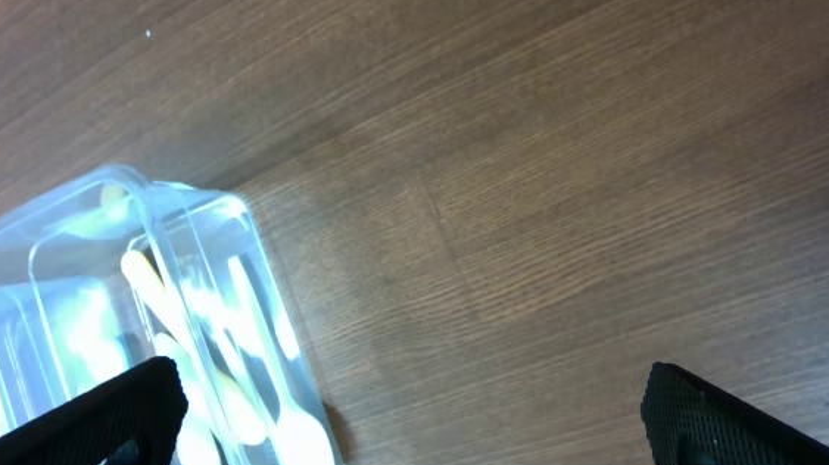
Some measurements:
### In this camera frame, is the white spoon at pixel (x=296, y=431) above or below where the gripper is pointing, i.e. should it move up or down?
down

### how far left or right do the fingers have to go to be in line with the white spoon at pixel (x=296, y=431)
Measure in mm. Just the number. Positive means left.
74

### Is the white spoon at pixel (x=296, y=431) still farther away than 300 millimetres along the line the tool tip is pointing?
no

